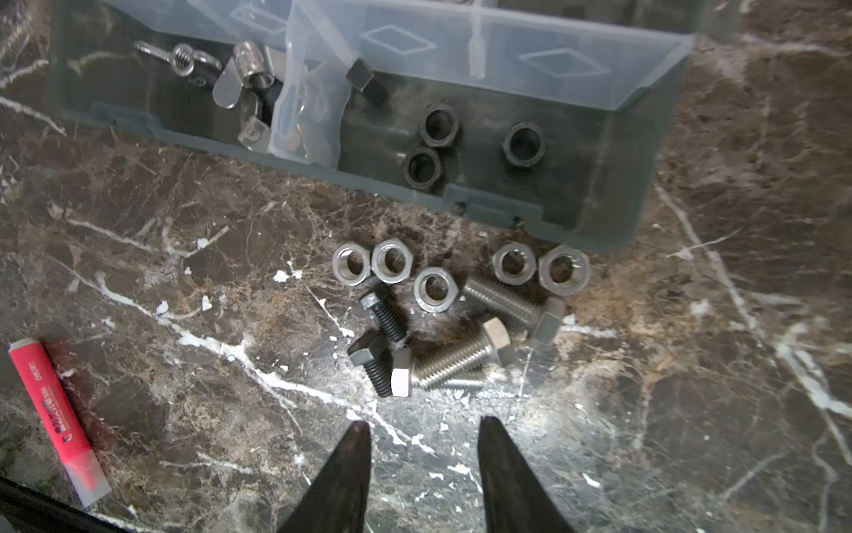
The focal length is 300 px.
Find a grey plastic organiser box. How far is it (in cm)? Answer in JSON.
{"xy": [587, 78], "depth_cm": 12.7}
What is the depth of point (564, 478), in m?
0.170
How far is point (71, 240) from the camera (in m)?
0.231
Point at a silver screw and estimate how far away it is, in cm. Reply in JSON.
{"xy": [539, 319], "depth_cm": 14.4}
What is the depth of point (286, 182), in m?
0.191
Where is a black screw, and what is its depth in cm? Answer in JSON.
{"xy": [377, 302], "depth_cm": 16.8}
